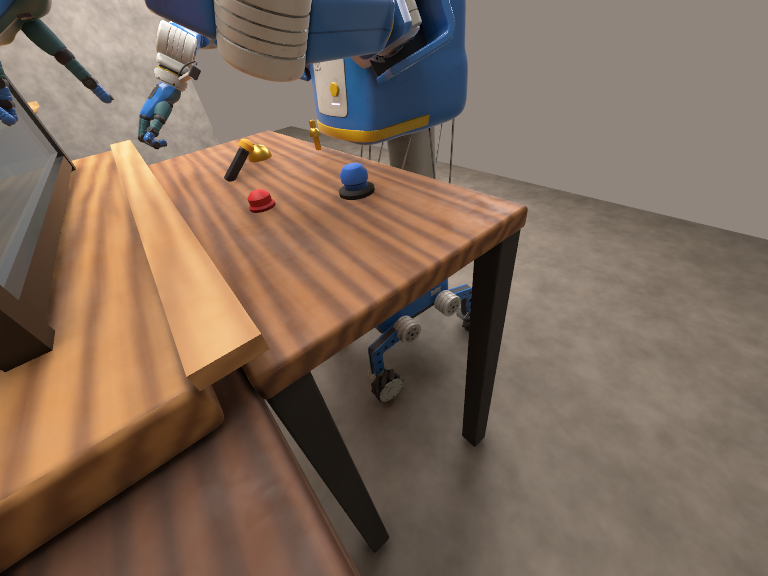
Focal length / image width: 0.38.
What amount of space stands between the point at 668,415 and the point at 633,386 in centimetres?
12.0

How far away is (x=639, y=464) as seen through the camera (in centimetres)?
93.1

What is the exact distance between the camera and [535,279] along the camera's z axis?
5.278 ft

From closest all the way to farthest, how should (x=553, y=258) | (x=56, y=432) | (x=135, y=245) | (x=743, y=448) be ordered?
(x=56, y=432) → (x=135, y=245) → (x=743, y=448) → (x=553, y=258)

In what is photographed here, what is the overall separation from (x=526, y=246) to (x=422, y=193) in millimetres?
1477

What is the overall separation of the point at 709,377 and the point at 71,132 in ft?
17.366

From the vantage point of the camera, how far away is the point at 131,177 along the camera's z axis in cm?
68.7

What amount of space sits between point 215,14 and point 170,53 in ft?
1.778

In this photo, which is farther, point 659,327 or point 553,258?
point 553,258

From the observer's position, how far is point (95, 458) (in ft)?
0.715

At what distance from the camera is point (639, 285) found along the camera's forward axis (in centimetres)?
148.2

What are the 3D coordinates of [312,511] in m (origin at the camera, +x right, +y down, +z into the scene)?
(-0.051, 0.161, 0.223)

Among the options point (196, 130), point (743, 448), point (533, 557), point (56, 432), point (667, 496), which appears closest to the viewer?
point (56, 432)

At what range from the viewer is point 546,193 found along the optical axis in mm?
2306

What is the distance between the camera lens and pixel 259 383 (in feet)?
1.010

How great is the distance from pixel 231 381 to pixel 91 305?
192mm

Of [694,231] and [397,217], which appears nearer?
[397,217]

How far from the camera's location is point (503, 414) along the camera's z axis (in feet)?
3.601

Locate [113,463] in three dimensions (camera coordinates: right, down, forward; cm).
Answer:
(-19.9, 12.9, 22.8)

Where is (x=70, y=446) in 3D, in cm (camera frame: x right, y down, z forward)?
(-22.1, 11.2, 21.8)

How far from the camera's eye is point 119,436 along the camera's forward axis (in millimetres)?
224

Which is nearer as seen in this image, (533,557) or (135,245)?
(135,245)

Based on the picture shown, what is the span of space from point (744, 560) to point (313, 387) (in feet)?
3.819
